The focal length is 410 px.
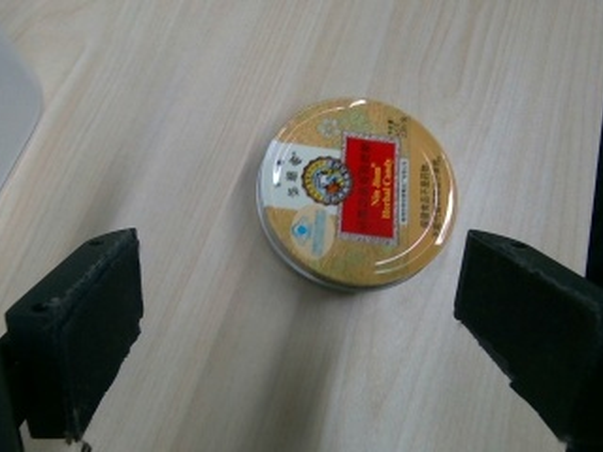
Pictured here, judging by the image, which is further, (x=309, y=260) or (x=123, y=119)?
(x=123, y=119)

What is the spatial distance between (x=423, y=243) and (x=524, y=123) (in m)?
0.093

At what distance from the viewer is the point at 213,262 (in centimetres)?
15.5

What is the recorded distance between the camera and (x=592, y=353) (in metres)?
0.068

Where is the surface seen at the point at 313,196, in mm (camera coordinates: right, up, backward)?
(4, 10, -142)

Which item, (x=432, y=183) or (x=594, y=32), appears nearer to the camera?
(x=432, y=183)

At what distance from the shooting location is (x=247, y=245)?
0.159 metres

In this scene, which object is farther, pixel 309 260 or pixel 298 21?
pixel 298 21

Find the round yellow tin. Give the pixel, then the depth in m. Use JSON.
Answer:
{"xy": [357, 193], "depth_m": 0.145}

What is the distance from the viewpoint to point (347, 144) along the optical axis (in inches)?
5.90

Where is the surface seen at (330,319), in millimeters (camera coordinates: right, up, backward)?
(11, -35, -156)

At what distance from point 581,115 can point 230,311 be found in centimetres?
18.1

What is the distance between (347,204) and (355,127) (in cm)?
3.0

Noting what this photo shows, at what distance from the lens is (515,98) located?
196mm

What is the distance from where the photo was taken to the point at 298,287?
0.517ft

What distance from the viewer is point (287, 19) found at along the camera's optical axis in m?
0.191

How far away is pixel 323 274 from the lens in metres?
0.135

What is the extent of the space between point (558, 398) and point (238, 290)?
0.345ft
